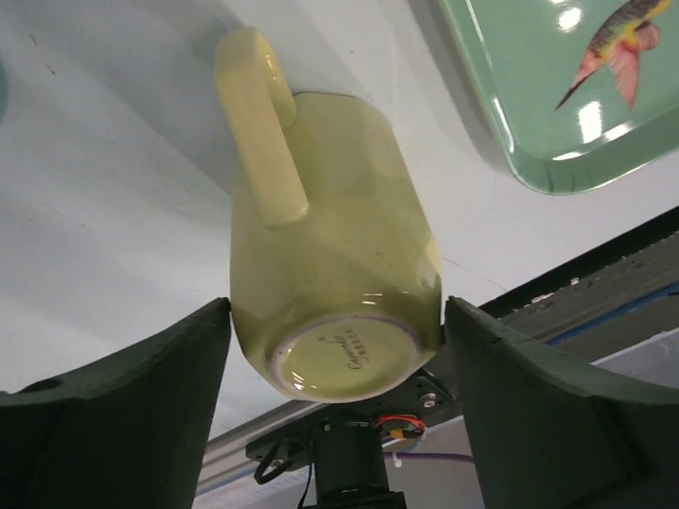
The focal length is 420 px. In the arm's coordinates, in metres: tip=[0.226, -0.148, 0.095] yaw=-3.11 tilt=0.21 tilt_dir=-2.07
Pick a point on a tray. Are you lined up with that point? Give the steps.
Tray: pixel (576, 79)
Going straight down, the gripper lands at: (338, 306)
Error right in the image ≈ 0.120 m
Error up in the image ≈ 0.050 m
Image right, in the arm's axes = (cos(yaw), sin(yaw)) = (cos(-3.11), sin(-3.11)) = (-1.000, -0.032)
Image up, in the arm's axes = (-sin(yaw), cos(yaw)) = (0.032, -1.000)
Move = error right × image right + error up × image up = 0.120 × (-1.000, -0.032) + 0.050 × (0.032, -1.000) = (-0.118, -0.054) m
New position = tip + move = (0.226, -0.148) + (-0.118, -0.054) = (0.108, -0.202) m
Length of the move = √((-0.118)² + (-0.054)²) = 0.130 m
Lined up (within 0.02 m)? 0.130 ≥ 0.02, so no
